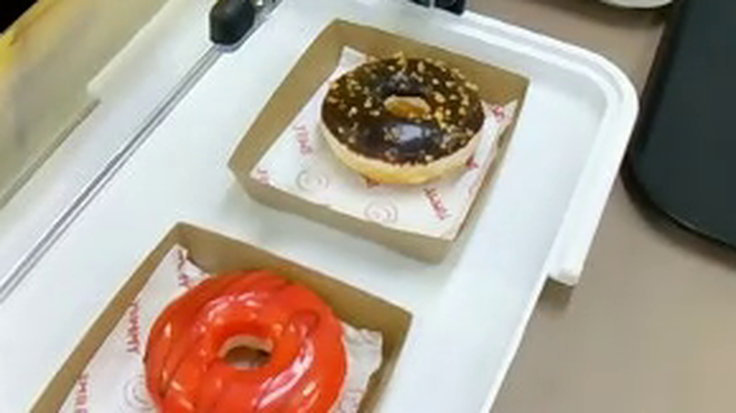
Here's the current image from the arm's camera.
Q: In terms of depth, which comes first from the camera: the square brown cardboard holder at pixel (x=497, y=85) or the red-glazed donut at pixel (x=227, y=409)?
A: The red-glazed donut is nearer the lens.
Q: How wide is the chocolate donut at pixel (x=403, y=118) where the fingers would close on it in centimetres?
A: Around 9 centimetres, I'd say.
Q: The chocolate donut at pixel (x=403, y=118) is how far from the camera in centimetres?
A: Depth: 51 centimetres.
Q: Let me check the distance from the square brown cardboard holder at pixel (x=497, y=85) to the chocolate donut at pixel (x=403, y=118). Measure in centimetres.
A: Best guess: 8 centimetres.
